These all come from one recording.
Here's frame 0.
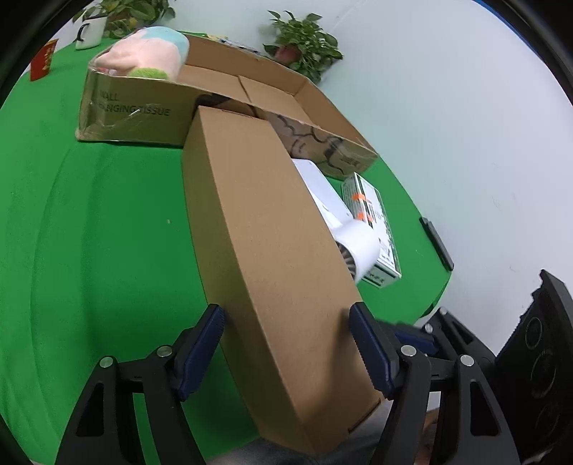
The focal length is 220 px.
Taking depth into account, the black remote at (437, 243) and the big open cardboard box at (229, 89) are 69.6cm apart.
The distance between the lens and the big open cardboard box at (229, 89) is 33.7cm.
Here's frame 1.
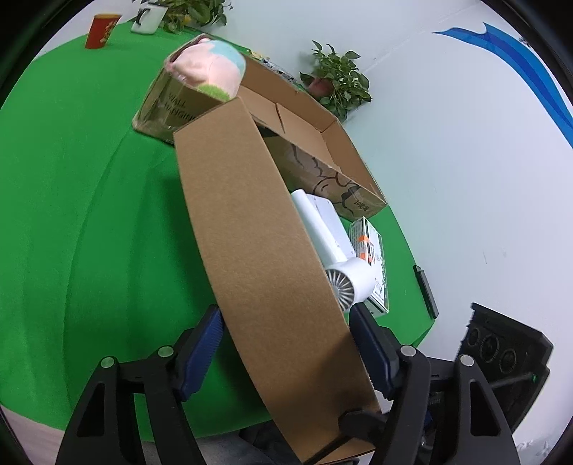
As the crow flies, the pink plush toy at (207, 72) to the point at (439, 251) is 88.3cm.
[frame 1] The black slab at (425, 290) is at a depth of 63.6cm.
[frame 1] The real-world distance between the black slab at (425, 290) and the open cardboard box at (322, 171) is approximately 59.4cm.
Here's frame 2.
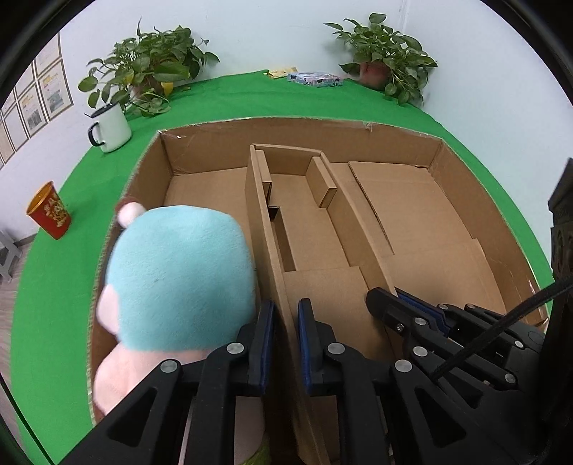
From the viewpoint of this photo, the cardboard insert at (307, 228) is 22.0cm away.
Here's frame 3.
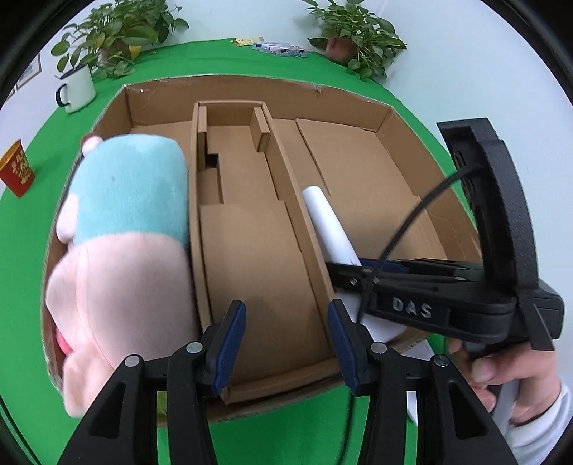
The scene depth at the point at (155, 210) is 11.9cm.
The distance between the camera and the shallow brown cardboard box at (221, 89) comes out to 24.4cm.
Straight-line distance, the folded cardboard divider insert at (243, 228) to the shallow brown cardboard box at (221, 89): 23.9cm.
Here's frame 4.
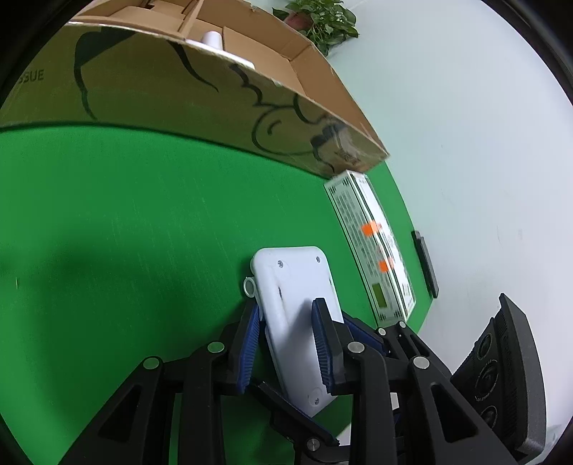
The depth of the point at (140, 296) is 8.3cm.
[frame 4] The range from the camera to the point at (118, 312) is 7.2cm.
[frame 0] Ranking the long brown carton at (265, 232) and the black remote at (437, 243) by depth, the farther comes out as the black remote.
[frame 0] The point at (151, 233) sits 15.0cm from the camera.
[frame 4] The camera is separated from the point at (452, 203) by 52.7cm.
